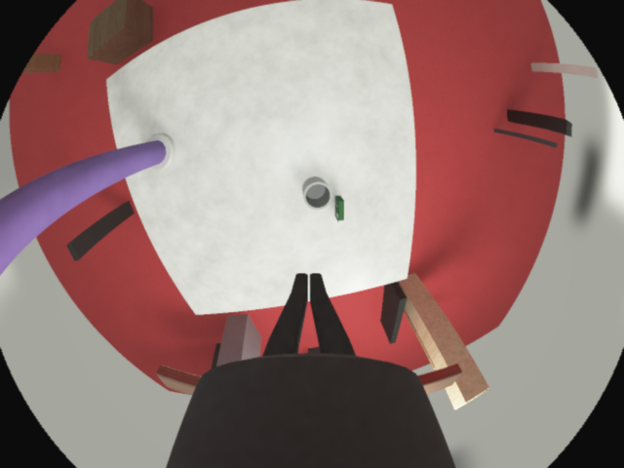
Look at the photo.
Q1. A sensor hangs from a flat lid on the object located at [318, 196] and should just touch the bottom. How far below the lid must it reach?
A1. 2.1 in

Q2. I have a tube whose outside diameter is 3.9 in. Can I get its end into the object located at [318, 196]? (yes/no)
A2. no

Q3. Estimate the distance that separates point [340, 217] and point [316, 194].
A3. 3.1 in

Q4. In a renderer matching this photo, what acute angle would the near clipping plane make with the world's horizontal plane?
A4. 29°

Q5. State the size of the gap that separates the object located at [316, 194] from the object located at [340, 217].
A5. 0.8 in

